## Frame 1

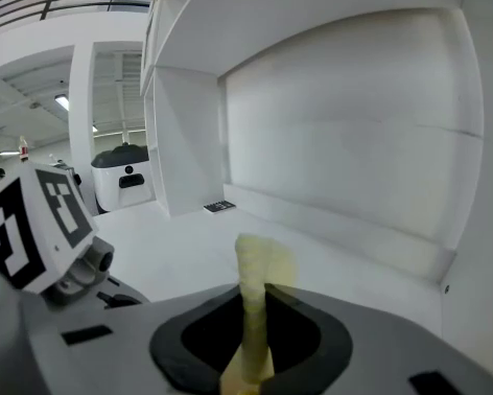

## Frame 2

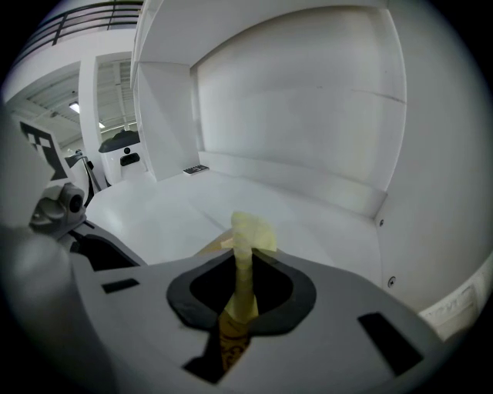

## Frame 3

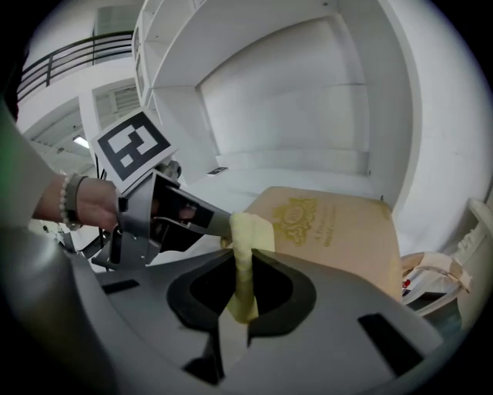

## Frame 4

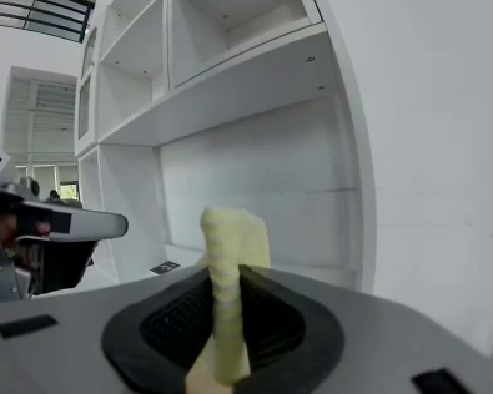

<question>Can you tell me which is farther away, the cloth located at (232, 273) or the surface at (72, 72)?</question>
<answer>the surface at (72, 72)</answer>
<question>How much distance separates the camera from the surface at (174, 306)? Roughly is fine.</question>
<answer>around 7 centimeters</answer>
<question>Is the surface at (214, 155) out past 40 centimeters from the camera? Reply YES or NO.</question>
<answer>YES</answer>
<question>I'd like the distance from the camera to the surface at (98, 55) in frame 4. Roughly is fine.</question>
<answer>around 46 centimeters</answer>
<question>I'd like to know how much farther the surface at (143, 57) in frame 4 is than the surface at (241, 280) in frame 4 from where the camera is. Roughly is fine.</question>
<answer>around 42 centimeters</answer>
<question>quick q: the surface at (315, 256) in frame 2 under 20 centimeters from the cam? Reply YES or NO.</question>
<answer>YES</answer>
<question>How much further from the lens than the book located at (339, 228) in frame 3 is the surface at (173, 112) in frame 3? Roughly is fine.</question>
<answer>around 31 centimeters</answer>
